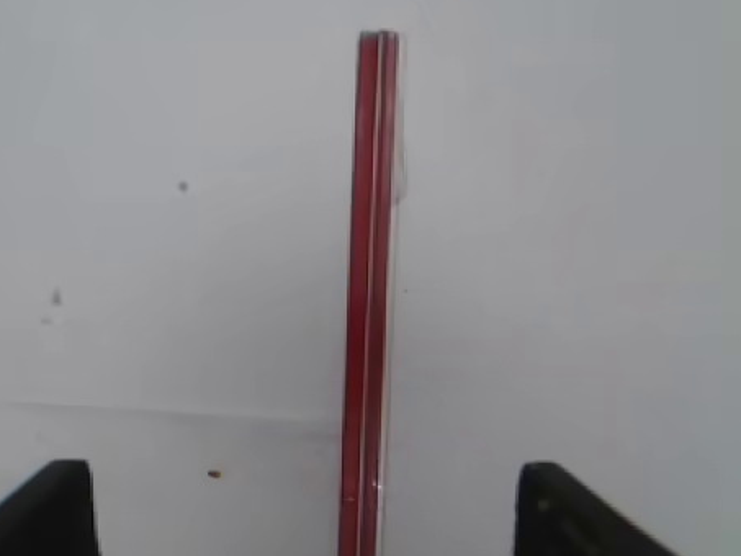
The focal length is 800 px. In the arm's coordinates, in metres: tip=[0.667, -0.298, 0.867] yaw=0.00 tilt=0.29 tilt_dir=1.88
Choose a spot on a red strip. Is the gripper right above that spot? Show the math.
Red strip: at (372, 362)
Where the gripper would land: (335, 388)
Error right in the image ≈ 0.010 m
Error up in the image ≈ 0.008 m
Image right, in the arm's axes = (cos(yaw), sin(yaw)) = (cos(0.00), sin(0.00)) = (1.000, 0.000)
Image up, in the arm's axes = (-sin(yaw), cos(yaw)) = (0.000, 1.000)
Move = error right · image right + error up · image up = 0.010 · (1.000, 0.000) + 0.008 · (0.000, 1.000) = (0.010, 0.008) m
Target = tip + move = (0.667, -0.298) + (0.010, 0.008) = (0.677, -0.290) m
Length of the move = √(0.010² + 0.008²) = 0.013 m
Lined up (within 0.02 m)? 0.013 < 0.02, so yes
